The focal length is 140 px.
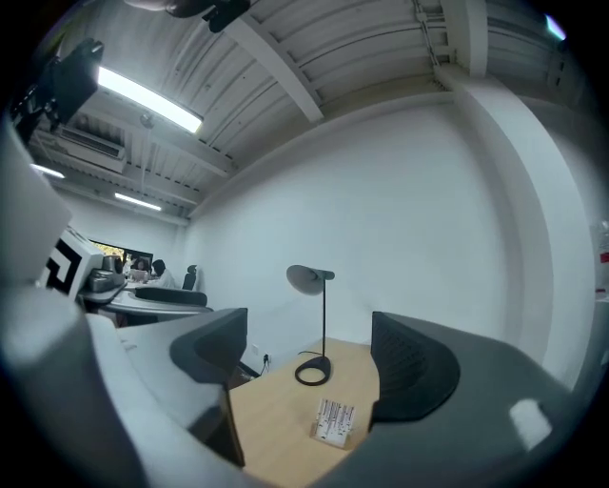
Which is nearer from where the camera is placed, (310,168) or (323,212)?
(323,212)

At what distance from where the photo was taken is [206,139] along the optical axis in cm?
161.7

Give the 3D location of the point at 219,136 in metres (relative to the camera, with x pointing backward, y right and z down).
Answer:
(-1.612, -1.251, -1.532)

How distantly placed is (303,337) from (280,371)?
506 millimetres

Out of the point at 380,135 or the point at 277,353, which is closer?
the point at 380,135

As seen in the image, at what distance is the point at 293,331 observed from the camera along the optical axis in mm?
1026

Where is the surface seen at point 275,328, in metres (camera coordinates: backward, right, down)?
(-1.128, -0.266, 0.738)

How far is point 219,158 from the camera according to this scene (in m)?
1.929

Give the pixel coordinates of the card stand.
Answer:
(335, 422)

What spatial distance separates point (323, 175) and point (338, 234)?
0.548 meters

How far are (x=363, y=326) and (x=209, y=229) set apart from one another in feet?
9.055

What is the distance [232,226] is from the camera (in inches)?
72.76

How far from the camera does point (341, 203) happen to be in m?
1.016

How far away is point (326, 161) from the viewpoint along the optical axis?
1.163 meters

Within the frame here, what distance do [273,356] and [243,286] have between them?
78.4cm

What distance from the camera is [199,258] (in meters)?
2.463

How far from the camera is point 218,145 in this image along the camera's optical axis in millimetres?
1766
